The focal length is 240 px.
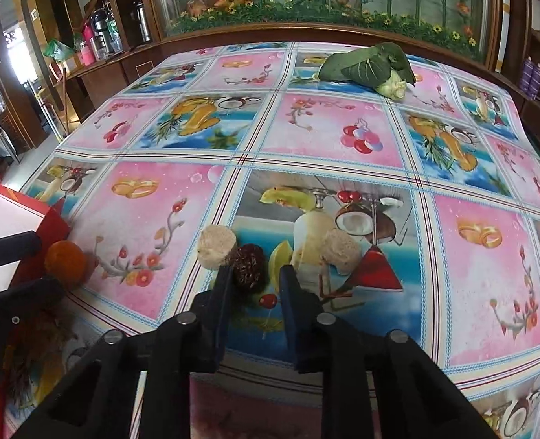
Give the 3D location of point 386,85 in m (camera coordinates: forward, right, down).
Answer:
(0.243, 0.149, -0.165)

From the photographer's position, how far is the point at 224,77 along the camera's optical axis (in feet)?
1.066

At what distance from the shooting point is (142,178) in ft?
0.617

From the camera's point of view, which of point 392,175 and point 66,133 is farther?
point 66,133

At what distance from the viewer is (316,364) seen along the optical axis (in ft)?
0.216

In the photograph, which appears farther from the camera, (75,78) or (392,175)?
(75,78)

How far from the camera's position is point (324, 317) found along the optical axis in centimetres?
7.8

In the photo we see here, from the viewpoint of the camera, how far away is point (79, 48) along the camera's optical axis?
953 millimetres

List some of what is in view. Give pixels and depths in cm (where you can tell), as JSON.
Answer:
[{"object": "red-rimmed white tray", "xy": [10, 221]}, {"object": "orange", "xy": [65, 263], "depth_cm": 11.2}, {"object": "leafy green vegetable", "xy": [369, 65], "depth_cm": 24.6}, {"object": "dark red wrinkled date", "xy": [248, 264], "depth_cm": 12.3}]

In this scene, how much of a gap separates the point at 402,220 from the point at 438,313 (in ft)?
0.217

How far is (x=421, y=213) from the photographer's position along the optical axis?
148 mm

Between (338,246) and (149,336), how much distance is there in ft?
0.321

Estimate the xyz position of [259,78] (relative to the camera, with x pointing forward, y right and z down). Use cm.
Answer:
(31.1, -1.2, -20.6)

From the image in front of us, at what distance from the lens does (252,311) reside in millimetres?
118

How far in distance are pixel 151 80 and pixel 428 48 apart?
112.1cm

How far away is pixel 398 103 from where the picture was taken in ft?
0.827

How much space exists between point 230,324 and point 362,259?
3.19 inches

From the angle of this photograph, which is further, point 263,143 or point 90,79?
point 90,79
